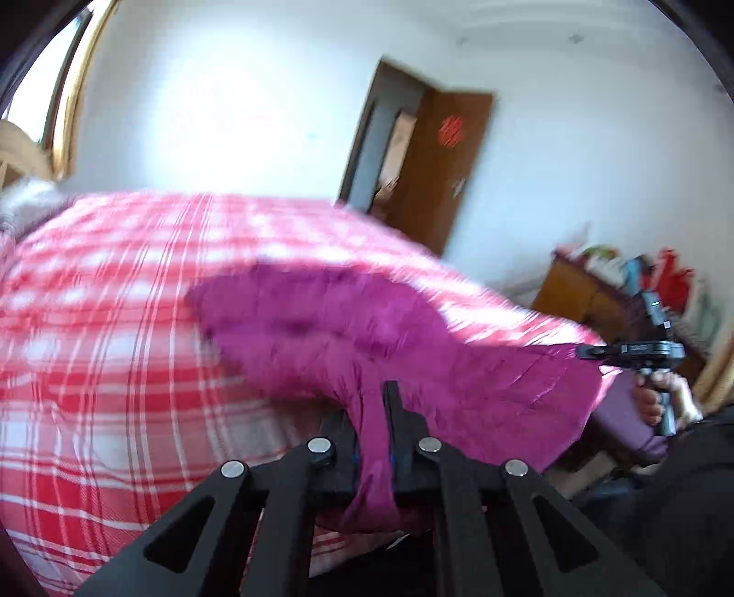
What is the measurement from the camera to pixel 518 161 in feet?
6.232

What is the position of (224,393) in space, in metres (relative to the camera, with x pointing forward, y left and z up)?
(0.291, 0.170, -0.091)

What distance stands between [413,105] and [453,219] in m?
2.846

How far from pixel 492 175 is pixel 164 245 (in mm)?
2499

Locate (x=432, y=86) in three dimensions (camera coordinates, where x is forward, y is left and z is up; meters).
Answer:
(2.281, -0.687, 2.516)

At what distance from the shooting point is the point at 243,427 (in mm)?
262

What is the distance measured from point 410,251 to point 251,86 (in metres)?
2.011

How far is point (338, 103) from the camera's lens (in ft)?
6.533

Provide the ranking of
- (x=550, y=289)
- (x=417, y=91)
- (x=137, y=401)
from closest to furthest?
1. (x=137, y=401)
2. (x=550, y=289)
3. (x=417, y=91)

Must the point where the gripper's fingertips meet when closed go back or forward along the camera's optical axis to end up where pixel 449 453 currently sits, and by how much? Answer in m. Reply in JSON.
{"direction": "back", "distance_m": 0.046}

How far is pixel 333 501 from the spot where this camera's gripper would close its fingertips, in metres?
0.060

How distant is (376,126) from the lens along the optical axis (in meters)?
3.723

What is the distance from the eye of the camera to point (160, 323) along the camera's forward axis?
1.131 ft

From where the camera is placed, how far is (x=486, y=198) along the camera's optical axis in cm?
222.9

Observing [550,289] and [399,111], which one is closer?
[550,289]

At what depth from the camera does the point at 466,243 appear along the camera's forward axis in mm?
2481

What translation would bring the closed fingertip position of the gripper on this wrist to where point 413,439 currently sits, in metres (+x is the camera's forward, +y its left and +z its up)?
(-0.032, -0.017, -0.012)

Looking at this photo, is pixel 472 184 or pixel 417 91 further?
pixel 417 91

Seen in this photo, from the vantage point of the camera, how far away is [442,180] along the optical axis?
2481 millimetres

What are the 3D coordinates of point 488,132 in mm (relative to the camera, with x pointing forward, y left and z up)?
(2036, -1101, 1690)

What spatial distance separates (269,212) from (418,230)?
2064 millimetres

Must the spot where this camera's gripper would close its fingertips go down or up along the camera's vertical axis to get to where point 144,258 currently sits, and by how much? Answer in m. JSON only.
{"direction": "up", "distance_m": 0.165}

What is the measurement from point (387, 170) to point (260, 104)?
298.3 cm

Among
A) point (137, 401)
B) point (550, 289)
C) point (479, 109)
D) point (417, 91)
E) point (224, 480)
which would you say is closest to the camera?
point (224, 480)

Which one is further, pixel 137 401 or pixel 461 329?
pixel 461 329

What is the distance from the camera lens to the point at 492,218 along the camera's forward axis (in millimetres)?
2214

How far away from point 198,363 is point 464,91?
10.533 ft
